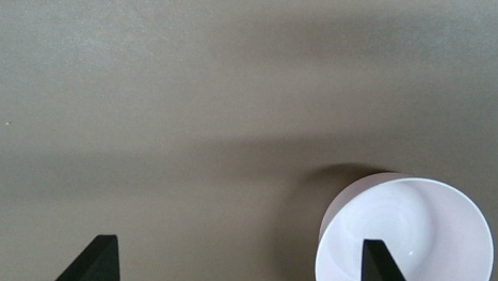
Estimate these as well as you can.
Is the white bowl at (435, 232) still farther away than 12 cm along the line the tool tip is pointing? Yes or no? Yes.
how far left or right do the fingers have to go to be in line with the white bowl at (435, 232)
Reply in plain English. Laterally, the white bowl at (435, 232) lies away from the gripper tips by 13.9 cm to the right.
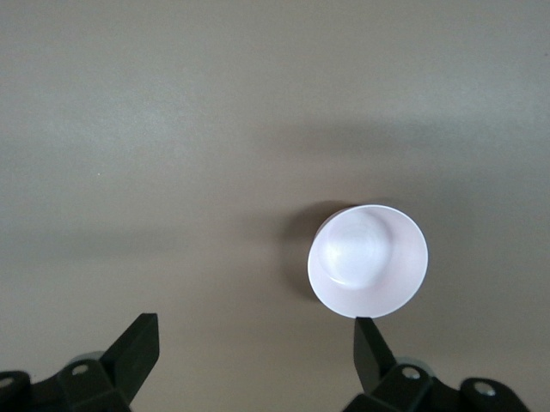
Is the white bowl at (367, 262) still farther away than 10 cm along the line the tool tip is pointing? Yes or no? Yes.
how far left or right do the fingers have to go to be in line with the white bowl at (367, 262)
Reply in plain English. Laterally, the white bowl at (367, 262) lies away from the gripper tips by 11.1 cm to the right.
